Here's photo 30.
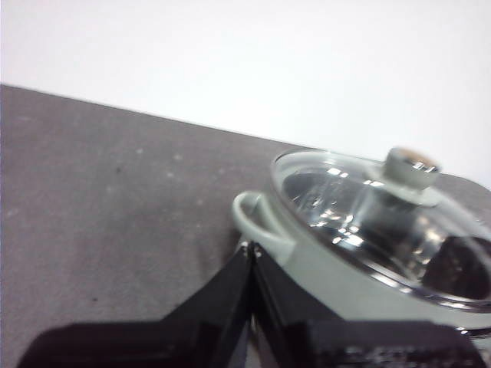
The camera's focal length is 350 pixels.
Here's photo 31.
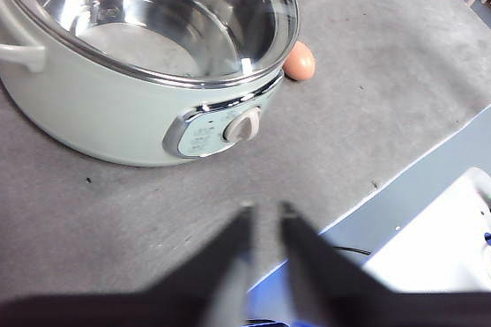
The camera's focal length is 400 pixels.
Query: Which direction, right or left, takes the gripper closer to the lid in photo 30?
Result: Right
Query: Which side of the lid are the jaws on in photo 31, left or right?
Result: Right
